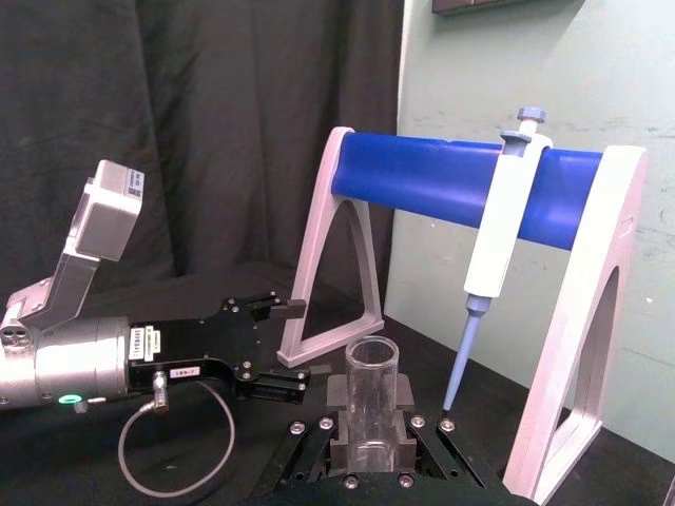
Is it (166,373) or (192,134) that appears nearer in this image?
(166,373)

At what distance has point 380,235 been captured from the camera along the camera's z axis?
3.298 feet

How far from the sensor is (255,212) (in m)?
0.83

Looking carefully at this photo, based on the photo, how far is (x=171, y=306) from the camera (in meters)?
0.66

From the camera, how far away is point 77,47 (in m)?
0.57

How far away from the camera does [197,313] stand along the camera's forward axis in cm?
64.0

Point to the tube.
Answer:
(371, 393)

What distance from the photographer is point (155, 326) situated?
1.060 ft

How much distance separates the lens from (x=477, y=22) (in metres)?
0.75

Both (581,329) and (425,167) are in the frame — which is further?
(425,167)

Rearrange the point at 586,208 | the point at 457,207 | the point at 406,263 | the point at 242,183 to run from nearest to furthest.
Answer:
the point at 586,208
the point at 457,207
the point at 242,183
the point at 406,263

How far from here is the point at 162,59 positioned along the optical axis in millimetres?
655

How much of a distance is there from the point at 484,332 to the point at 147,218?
0.70 meters

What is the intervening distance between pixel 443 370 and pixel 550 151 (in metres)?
0.30

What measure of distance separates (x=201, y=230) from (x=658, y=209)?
75.1 cm

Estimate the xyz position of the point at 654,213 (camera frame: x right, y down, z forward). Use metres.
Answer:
(0.468, -0.059, 0.606)

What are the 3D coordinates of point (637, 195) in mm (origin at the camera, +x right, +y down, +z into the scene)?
(205, -40, 281)

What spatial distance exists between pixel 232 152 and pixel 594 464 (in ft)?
2.27
